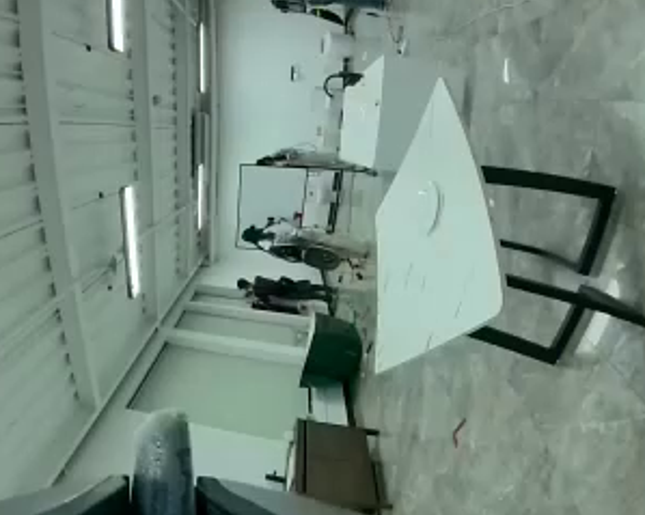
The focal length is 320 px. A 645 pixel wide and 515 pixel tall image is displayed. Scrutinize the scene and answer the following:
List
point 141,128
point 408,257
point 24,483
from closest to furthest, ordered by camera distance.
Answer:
point 408,257
point 24,483
point 141,128

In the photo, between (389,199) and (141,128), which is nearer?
(389,199)

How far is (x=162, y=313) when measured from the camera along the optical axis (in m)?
4.740

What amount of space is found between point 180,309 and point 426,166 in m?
5.010

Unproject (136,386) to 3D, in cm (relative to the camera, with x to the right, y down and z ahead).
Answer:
(-219.6, 159.8, 335.0)

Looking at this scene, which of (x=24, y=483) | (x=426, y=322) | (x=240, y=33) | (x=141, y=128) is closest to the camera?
(x=426, y=322)

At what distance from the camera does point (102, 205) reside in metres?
2.913

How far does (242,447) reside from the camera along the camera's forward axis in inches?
117.47

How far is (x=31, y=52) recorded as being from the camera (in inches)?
59.83

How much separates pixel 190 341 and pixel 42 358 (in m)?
2.800

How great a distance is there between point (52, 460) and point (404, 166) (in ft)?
11.181

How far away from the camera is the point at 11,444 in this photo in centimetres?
143.2

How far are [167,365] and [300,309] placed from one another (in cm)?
277.7

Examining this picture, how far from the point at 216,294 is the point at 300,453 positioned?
3.918 metres

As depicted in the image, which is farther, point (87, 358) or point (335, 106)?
point (335, 106)

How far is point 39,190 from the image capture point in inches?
71.94

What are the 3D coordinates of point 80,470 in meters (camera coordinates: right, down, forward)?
(-2.103, 2.024, 2.037)

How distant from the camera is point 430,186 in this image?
110.7 cm

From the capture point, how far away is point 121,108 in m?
3.213

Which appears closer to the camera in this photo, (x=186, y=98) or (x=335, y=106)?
(x=186, y=98)

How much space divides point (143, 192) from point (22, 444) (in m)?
3.399

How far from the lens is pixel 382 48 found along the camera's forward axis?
4726 mm

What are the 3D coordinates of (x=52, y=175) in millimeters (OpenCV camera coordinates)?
(-1841, -707, 1817)
